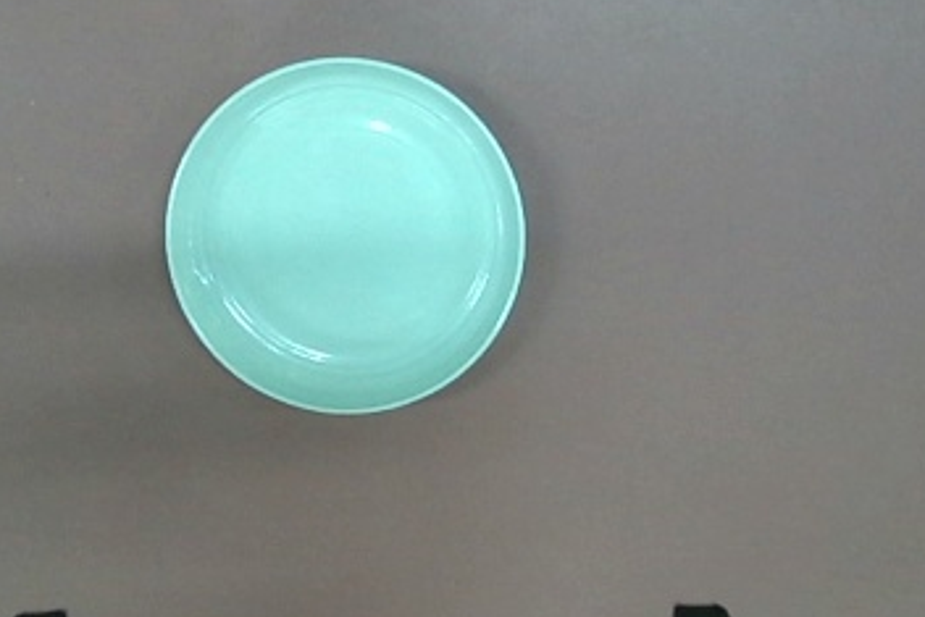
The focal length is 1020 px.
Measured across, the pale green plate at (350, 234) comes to 7.9 in.
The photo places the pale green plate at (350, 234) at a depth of 22.9 in.
